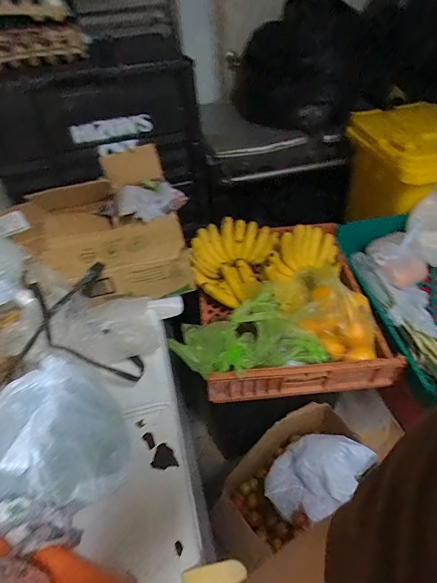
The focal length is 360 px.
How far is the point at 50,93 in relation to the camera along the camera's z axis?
102.1cm

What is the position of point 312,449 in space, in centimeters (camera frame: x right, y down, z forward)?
(28.4, 47.9, 109.9)

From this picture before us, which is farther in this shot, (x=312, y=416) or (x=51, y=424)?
(x=312, y=416)

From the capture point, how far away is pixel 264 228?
3.940 ft

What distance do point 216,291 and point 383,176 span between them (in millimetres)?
832

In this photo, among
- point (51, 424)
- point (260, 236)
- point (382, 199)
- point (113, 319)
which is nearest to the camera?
point (51, 424)

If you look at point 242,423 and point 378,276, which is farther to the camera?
point 242,423

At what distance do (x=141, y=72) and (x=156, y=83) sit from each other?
0.048 m

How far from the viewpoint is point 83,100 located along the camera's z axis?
104.2 centimetres

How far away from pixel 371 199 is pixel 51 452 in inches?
58.89

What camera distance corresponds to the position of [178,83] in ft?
3.459

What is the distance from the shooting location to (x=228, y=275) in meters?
1.059

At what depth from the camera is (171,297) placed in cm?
82.1

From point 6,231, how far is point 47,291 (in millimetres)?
494

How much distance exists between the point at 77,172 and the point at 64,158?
0.050 m

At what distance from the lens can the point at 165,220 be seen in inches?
31.00

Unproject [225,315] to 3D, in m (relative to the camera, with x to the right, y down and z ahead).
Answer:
(0.022, 0.075, 1.109)

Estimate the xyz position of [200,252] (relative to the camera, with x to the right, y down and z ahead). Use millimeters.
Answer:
(-52, -117, 1099)

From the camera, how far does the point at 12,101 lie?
1010 mm

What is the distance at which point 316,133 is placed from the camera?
5.051ft

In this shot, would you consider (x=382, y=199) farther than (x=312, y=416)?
Yes

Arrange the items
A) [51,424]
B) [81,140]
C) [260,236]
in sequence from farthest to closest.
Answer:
[260,236] → [81,140] → [51,424]

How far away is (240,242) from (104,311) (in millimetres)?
584
